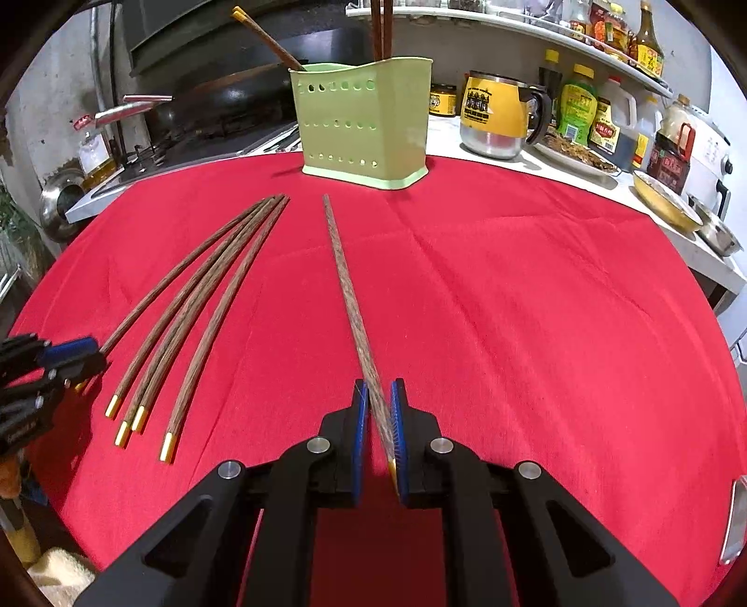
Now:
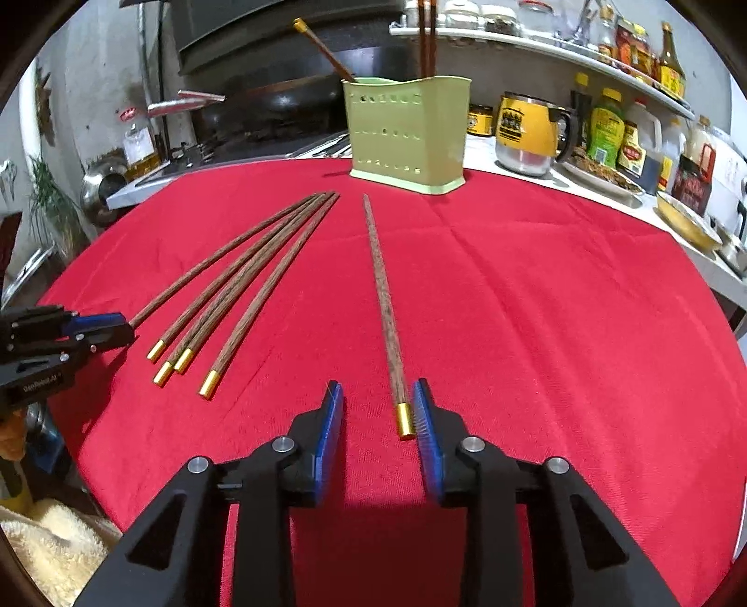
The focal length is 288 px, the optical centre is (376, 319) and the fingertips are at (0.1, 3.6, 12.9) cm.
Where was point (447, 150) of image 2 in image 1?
[406, 137]
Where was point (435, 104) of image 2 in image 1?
[392, 89]
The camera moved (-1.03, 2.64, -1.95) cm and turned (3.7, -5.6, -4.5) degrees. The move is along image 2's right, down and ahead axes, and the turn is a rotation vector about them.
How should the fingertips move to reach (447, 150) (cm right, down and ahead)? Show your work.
Same point in image 1: (406, 137)
Lens distortion: too large to triangulate
Depth ~ 26.3 cm
Right of the camera ~ 7.5 cm
Down from the camera ~ -18.1 cm
From the fingertips = (right, down, depth) - fingertips = (7.5, -18.1, 26.3) - (0.1, 3.6, 12.9) = (7.4, -21.7, 13.4) cm
Between the fingers? no
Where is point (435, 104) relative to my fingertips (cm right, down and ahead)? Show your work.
Same point in image 1: (392, 89)
Lens distortion: too large to triangulate
Depth ~ 21.9 cm
Right of the camera ~ 5.7 cm
Down from the camera ~ -20.9 cm
From the fingertips = (right, down, depth) - fingertips = (5.7, -20.9, 21.9) - (0.1, 3.6, 12.9) = (5.6, -24.5, 9.0) cm
Between the fingers? no
